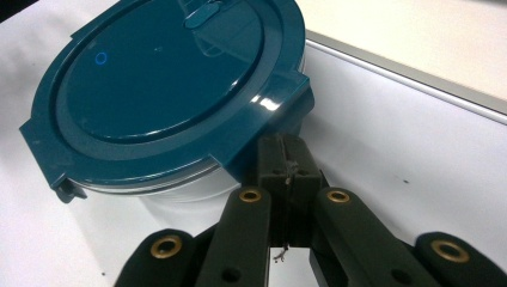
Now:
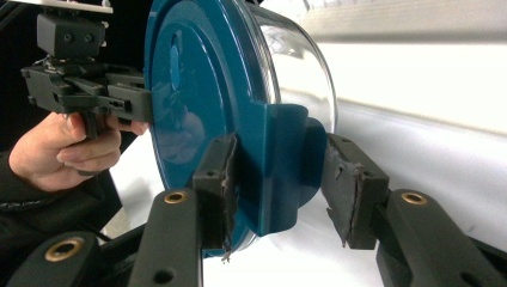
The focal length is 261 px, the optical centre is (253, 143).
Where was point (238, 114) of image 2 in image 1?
moved
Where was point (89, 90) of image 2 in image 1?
out of view
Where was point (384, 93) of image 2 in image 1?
[337, 30]
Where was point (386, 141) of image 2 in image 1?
[329, 85]
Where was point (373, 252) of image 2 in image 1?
hidden
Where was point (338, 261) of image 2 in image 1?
hidden
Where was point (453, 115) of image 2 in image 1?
[405, 66]
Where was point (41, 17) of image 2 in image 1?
out of view
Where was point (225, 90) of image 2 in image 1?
moved
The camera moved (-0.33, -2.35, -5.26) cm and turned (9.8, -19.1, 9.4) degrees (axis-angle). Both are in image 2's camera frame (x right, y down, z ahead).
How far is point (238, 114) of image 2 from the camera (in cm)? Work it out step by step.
Same point in image 1: it moved, so can't triangulate
Depth ≈ 9.2 cm
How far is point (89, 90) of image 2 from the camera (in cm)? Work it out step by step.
Same point in image 1: out of view, so can't triangulate
Depth ≈ 19.8 cm
